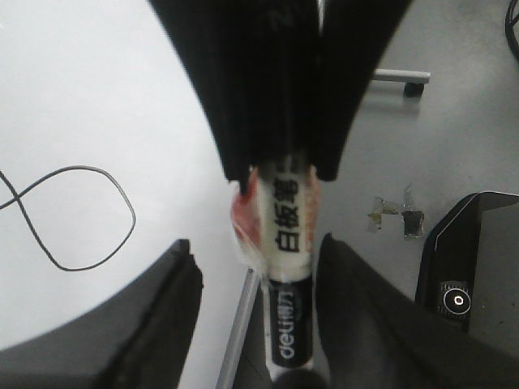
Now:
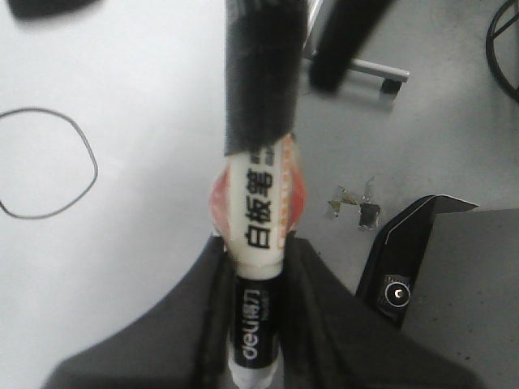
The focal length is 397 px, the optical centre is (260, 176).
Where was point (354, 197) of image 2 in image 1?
[394, 206]
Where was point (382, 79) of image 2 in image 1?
[404, 83]
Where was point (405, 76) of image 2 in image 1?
[427, 77]
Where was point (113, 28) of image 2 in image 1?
[133, 83]
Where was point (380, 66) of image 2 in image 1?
[400, 72]
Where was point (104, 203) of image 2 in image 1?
[145, 246]
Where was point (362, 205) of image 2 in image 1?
[404, 213]
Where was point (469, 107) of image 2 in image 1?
[499, 97]
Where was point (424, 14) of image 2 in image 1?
[436, 14]
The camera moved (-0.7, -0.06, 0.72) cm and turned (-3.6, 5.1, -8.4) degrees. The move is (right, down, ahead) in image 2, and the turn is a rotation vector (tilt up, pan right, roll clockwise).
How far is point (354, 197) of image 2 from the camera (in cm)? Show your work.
Match in image 1: (394, 206)
Lens distortion: small
With the camera's turn undone = (394, 206) rotated by (3.6, -5.1, 8.4) degrees = (352, 197)
Parallax in x = 352 - 354 = -2 px, too small to triangulate
Estimated depth ≈ 121.7 cm
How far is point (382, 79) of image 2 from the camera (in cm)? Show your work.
Match in image 1: (404, 83)
Lens distortion: small
With the camera's turn undone = (404, 83) rotated by (3.6, -5.1, 8.4) degrees = (381, 79)
Parallax in x = 381 - 382 = -1 px, too small to triangulate
Estimated depth ≈ 138.2 cm
